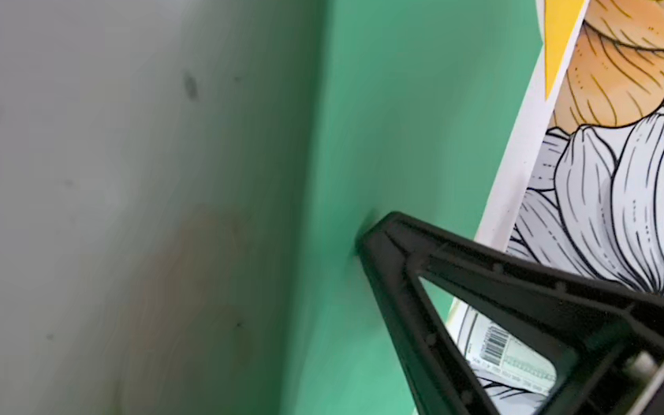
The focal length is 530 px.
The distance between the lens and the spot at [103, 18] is 6.1 centimeters.
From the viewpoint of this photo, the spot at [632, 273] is 38.3 centimeters away.
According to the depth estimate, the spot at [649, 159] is 38.7 centimeters from the camera.
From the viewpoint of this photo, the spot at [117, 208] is 7.0 centimeters away.
